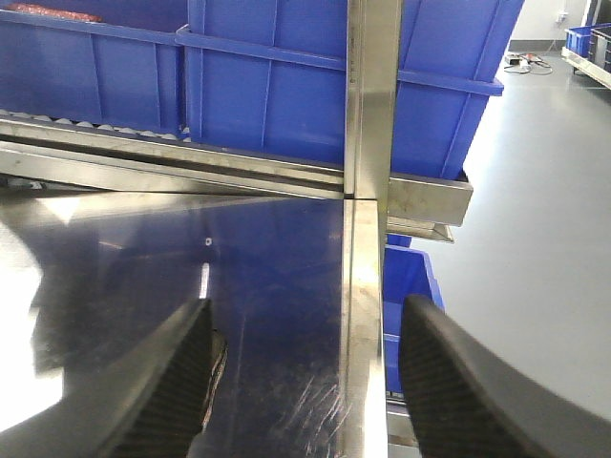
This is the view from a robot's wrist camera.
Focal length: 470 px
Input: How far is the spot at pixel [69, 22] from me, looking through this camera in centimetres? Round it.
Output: 72
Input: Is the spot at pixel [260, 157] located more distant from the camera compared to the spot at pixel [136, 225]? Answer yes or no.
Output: yes
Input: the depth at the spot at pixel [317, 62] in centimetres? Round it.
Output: 68
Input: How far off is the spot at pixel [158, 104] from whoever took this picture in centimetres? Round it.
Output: 79
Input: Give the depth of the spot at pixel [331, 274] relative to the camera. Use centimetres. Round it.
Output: 54
